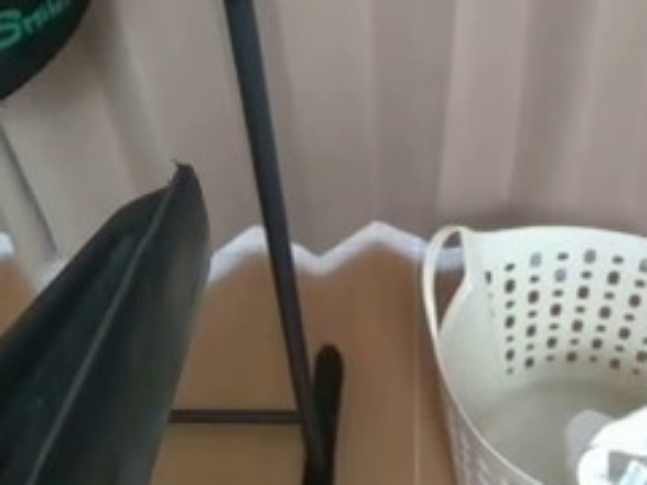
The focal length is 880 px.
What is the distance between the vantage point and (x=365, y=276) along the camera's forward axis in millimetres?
1476

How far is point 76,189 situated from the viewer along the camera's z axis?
4.617 feet

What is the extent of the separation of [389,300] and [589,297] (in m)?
0.40

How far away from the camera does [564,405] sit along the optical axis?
1.21 metres

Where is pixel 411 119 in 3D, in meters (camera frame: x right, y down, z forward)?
(0.136, -0.181, 1.277)

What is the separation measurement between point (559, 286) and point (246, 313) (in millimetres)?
544

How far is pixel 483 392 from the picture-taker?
118.3 cm

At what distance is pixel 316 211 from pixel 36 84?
1.453 feet

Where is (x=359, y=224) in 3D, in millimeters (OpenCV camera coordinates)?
(68, -29, 1444)

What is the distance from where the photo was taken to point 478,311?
1.07 m

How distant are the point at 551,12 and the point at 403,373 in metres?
0.58

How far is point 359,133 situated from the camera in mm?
1306

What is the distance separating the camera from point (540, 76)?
3.883ft

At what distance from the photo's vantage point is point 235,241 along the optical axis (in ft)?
4.90

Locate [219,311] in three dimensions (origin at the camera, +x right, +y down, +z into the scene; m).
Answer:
(-0.158, 0.112, 1.440)

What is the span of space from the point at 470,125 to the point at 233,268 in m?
0.49

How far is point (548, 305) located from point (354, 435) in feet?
1.12

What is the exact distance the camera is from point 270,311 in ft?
4.71
